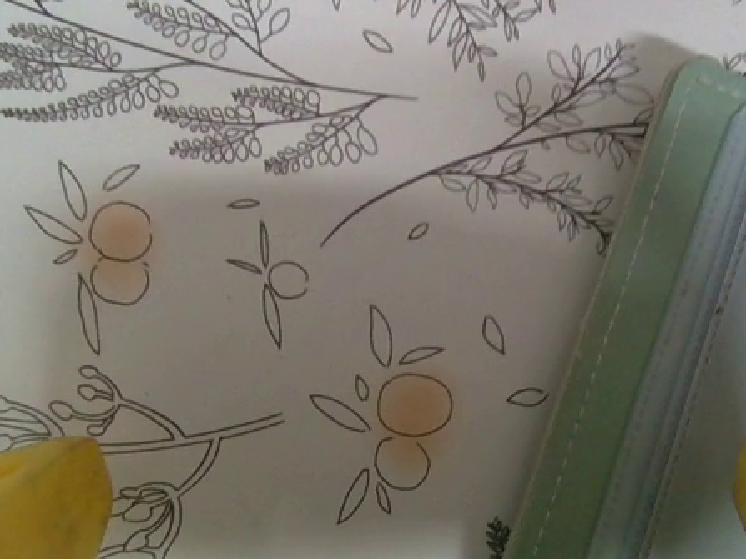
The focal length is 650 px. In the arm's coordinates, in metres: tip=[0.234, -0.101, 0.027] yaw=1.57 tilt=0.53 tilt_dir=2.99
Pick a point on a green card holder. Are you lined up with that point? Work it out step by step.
Green card holder: pixel (663, 391)
Where the gripper would land: (413, 432)
Gap right in the image ~ 0.040 m
Gap up in the image ~ 0.008 m
Image right, in the arm's axes = (cos(yaw), sin(yaw)) = (cos(1.57), sin(1.57)) = (0.001, 1.000)
Image up, in the arm's axes = (-sin(yaw), cos(yaw)) = (-1.000, 0.001)
Move = gap right * image right + gap up * image up = 0.040 * (0.001, 1.000) + 0.008 * (-1.000, 0.001) = (-0.008, 0.040) m
New position = tip + move = (0.234, -0.101) + (-0.008, 0.040) = (0.226, -0.061) m
Distance to move = sqrt((-0.008)**2 + 0.040**2) = 0.041 m
Lined up (within 0.02 m)? 0.041 >= 0.02, so no
